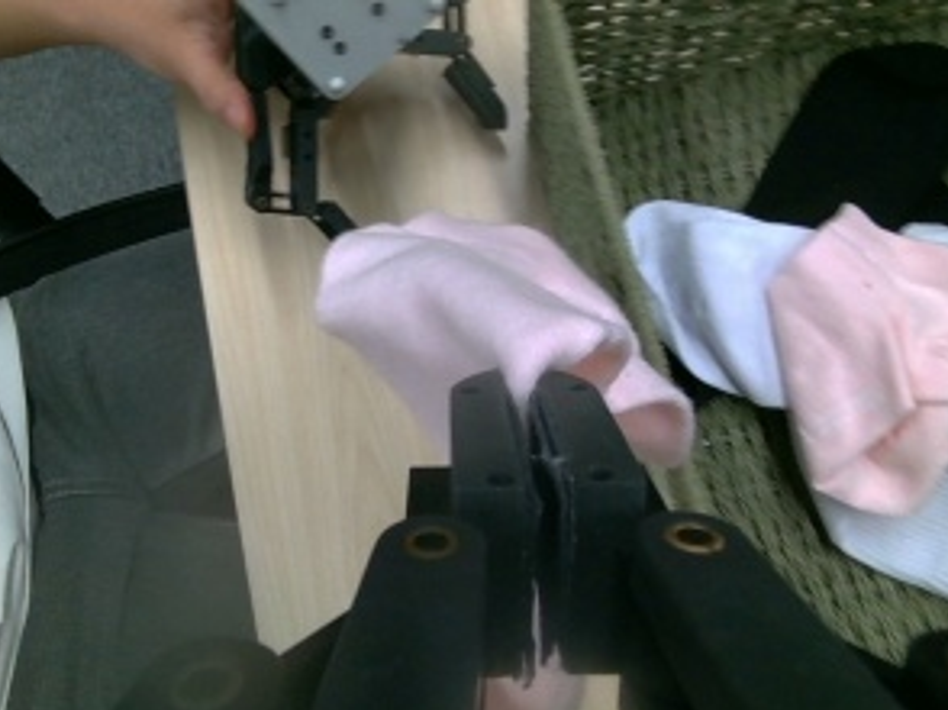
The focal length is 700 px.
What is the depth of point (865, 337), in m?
0.287
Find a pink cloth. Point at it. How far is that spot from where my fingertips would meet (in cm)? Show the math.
Where the fingertips would meet: at (512, 427), depth ≈ 11.2 cm
Pink cloth: at (878, 298), depth ≈ 29.1 cm
Forward = object depth - fingertip depth = 29.1 - 11.2 = 17.9 cm
Right of the fingertips ≈ 16.8 cm
Down from the fingertips ≈ -4.3 cm
Distance = √(forward² + right² + down²) = √(17.9² + 16.8² + (-4.3)²) = 24.9 cm
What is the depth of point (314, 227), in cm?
38.4
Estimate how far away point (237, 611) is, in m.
0.437
